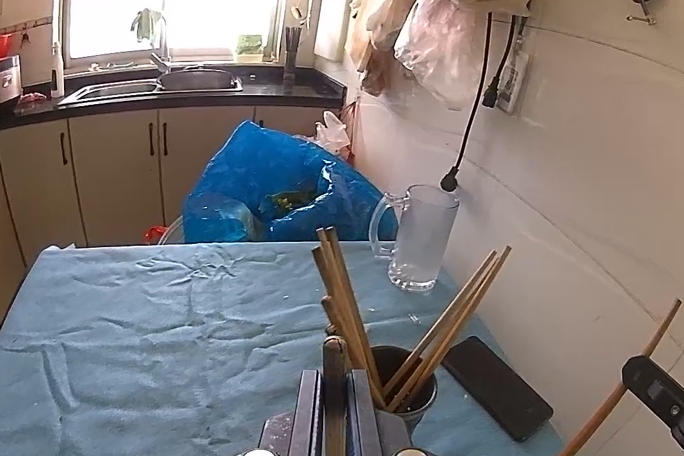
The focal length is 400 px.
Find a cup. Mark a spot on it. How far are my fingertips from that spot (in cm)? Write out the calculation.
Where the fingertips would meet: pixel (334, 382), depth ≈ 13.1 cm
Cup: pixel (427, 212), depth ≈ 54.6 cm
Ahead = object depth - fingertip depth = 54.6 - 13.1 = 41.5 cm
Right of the fingertips ≈ 12.9 cm
Down from the fingertips ≈ -12.9 cm
Distance = sqrt(ahead^2 + right^2 + down^2) = sqrt(41.5^2 + 12.9^2 + (-12.9)^2) = 45.3 cm
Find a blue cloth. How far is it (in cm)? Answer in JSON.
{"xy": [150, 364], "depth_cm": 42.2}
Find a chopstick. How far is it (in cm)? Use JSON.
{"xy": [427, 367], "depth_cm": 34.8}
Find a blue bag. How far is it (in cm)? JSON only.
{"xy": [268, 185], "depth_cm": 89.4}
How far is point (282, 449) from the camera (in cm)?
8.6
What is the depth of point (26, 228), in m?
1.330
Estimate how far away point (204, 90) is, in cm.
133.7
